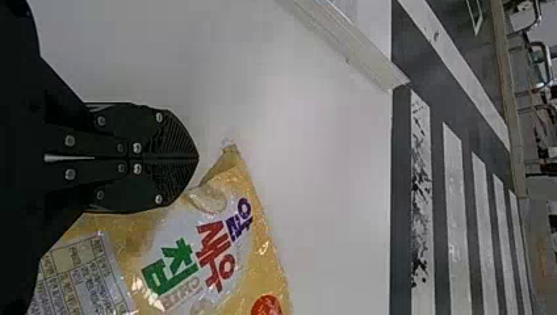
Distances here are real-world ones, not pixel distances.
<question>The point at (x=357, y=250) is how far from the point at (x=426, y=197)? Use a full sentence.</question>
<answer>In the real scene, the point at (x=426, y=197) and the point at (x=357, y=250) are separated by 7.5 feet, point to point.</answer>
<question>How far from the camera would you say the point at (x=128, y=62) is? Use a full sentence.</question>
<answer>The depth of the point at (x=128, y=62) is 0.8 feet.</answer>
<question>Checking: how far is the point at (x=351, y=121) from my camera right now? Use a full sentence.</question>
<answer>Seen from the camera, the point at (x=351, y=121) lies at a depth of 1.4 feet.</answer>
<question>the depth at the point at (x=426, y=197)? Use a full sentence.</question>
<answer>From where the picture was taken, the point at (x=426, y=197) is about 7.9 feet away.</answer>
<question>Need the farther of the point at (x=357, y=250) and the point at (x=415, y=148) from the camera. Use a full sentence.</question>
<answer>Of the point at (x=357, y=250) and the point at (x=415, y=148), the camera is farther from the point at (x=415, y=148).</answer>
